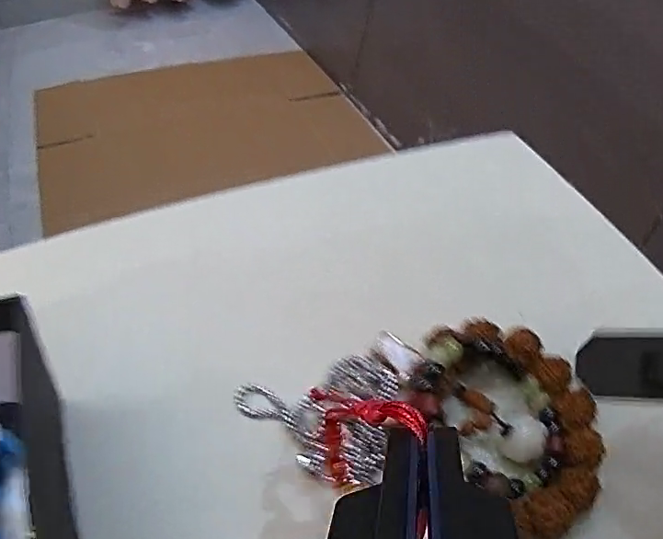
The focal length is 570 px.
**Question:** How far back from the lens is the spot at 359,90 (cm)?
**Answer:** 120cm.

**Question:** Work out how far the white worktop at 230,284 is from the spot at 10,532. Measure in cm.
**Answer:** 14cm.

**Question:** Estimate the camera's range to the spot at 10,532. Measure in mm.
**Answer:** 151mm.

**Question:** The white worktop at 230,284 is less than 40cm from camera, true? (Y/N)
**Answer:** Y.

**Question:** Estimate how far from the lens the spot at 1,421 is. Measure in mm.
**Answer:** 167mm.

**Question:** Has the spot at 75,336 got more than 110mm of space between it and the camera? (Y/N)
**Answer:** Y.

